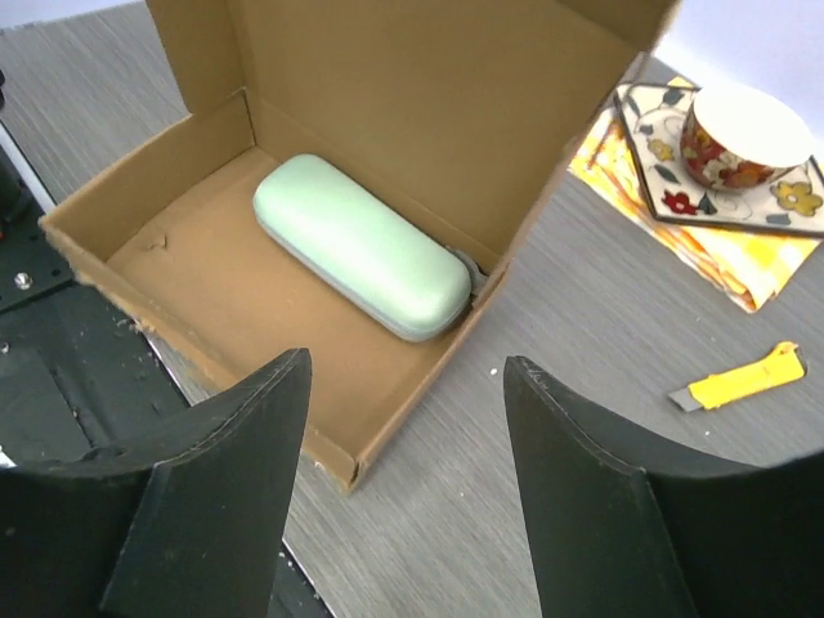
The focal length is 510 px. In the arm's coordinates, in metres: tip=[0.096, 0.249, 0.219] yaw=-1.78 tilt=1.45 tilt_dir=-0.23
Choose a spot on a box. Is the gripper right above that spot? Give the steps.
Box: pixel (456, 103)
Where the gripper would land: (370, 510)
Gap right in the picture ≈ 0.030 m
Gap up in the picture ≈ 0.182 m
Picture right, in the arm's axes = (cos(yaw), sin(yaw)) = (cos(-1.78), sin(-1.78)) = (-0.208, -0.978)
Picture up, in the arm's axes = (-sin(yaw), cos(yaw)) = (0.978, -0.208)
Move = gap right × picture right + gap up × picture up = 0.030 × (-0.208, -0.978) + 0.182 × (0.978, -0.208) = (0.172, -0.067) m
Goal = tip + move = (0.096, 0.249) + (0.172, -0.067) = (0.268, 0.182) m
Length of the move = √(0.172² + (-0.067)²) = 0.185 m
Lined up (within 0.02 m)? 0.185 ≥ 0.02, so no
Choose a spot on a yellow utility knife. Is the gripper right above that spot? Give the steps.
Yellow utility knife: pixel (782, 367)
Where the gripper would land: (370, 510)
Gap right in the picture ≈ 0.341 m
Gap up in the picture ≈ 0.122 m
Picture right, in the arm's axes = (cos(yaw), sin(yaw)) = (cos(-1.78), sin(-1.78)) = (-0.208, -0.978)
Picture up, in the arm's axes = (-sin(yaw), cos(yaw)) = (0.978, -0.208)
Move = gap right × picture right + gap up × picture up = 0.341 × (-0.208, -0.978) + 0.122 × (0.978, -0.208) = (0.048, -0.359) m
Goal = tip + move = (0.096, 0.249) + (0.048, -0.359) = (0.144, -0.110) m
Length of the move = √(0.048² + (-0.359)²) = 0.362 m
Lined up (within 0.02 m)? 0.362 ≥ 0.02, so no
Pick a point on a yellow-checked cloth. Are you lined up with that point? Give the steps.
Yellow-checked cloth: pixel (751, 267)
Where the gripper would land: (370, 510)
Gap right in the picture ≈ 0.339 m
Gap up in the picture ≈ 0.217 m
Picture right, in the arm's axes = (cos(yaw), sin(yaw)) = (cos(-1.78), sin(-1.78)) = (-0.208, -0.978)
Picture up, in the arm's axes = (-sin(yaw), cos(yaw)) = (0.978, -0.208)
Move = gap right × picture right + gap up × picture up = 0.339 × (-0.208, -0.978) + 0.217 × (0.978, -0.208) = (0.142, -0.377) m
Goal = tip + move = (0.096, 0.249) + (0.142, -0.377) = (0.238, -0.128) m
Length of the move = √(0.142² + (-0.377)²) = 0.403 m
Lined up (within 0.02 m)? 0.403 ≥ 0.02, so no
